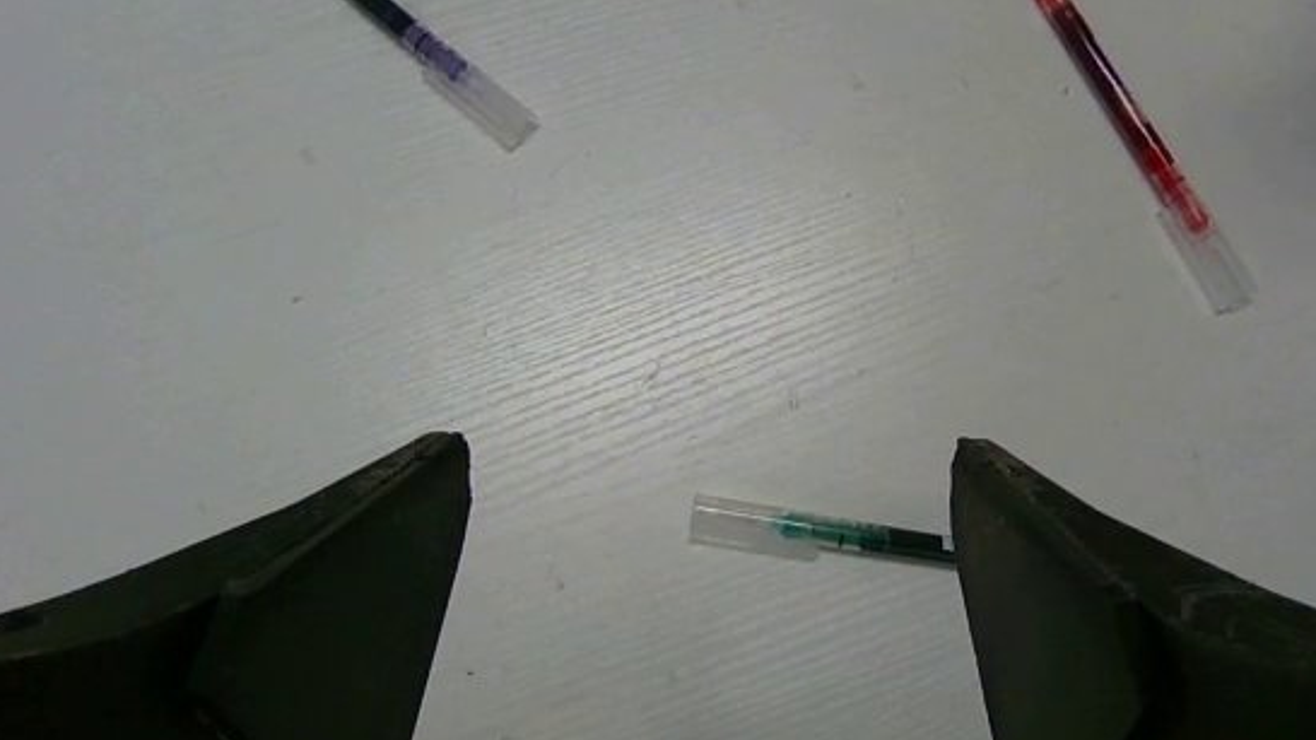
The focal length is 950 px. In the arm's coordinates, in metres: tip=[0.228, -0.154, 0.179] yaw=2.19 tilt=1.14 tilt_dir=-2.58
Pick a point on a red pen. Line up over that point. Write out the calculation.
Red pen: pixel (1194, 232)
Where the gripper would land: (670, 528)
Offset right in the image ≈ 0.192 m
Offset up in the image ≈ 0.109 m
Image right, in the arm's axes = (cos(yaw), sin(yaw)) = (cos(2.19), sin(2.19)) = (-0.580, 0.814)
Image up, in the arm's axes = (-sin(yaw), cos(yaw)) = (-0.814, -0.580)
Move = offset right × image right + offset up × image up = 0.192 × (-0.580, 0.814) + 0.109 × (-0.814, -0.580) = (-0.200, 0.093) m
New position = tip + move = (0.228, -0.154) + (-0.200, 0.093) = (0.028, -0.061) m
Length of the move = √((-0.200)² + 0.093²) = 0.221 m
Already lined up (within 0.02 m)? 0.221 ≥ 0.02, so no
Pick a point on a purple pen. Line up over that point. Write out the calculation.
Purple pen: pixel (459, 83)
Where the gripper would land: (670, 528)
Offset right in the image ≈ -0.080 m
Offset up in the image ≈ 0.158 m
Image right, in the arm's axes = (cos(yaw), sin(yaw)) = (cos(2.19), sin(2.19)) = (-0.580, 0.814)
Image up, in the arm's axes = (-sin(yaw), cos(yaw)) = (-0.814, -0.580)
Move = offset right × image right + offset up × image up = -0.080 × (-0.580, 0.814) + 0.158 × (-0.814, -0.580) = (-0.082, -0.157) m
New position = tip + move = (0.228, -0.154) + (-0.082, -0.157) = (0.146, -0.311) m
Length of the move = √((-0.082)² + (-0.157)²) = 0.177 m
Already lined up (within 0.02 m)? 0.177 ≥ 0.02, so no
